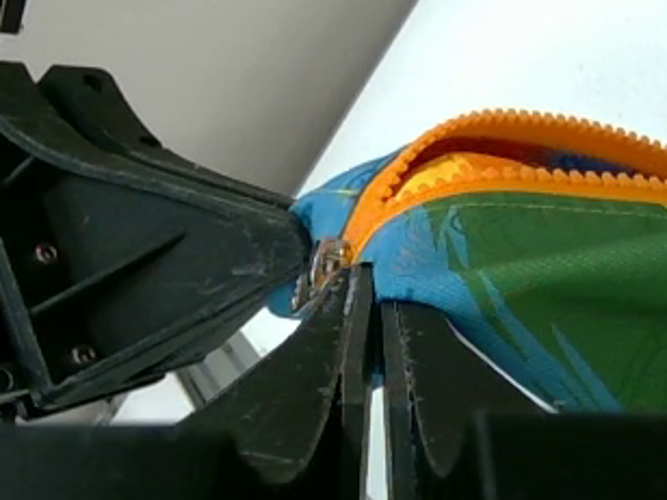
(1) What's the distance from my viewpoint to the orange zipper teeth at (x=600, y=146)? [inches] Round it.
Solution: 7 inches
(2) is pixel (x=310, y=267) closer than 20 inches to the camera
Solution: Yes
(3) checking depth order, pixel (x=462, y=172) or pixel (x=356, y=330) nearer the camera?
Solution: Pixel (x=356, y=330)
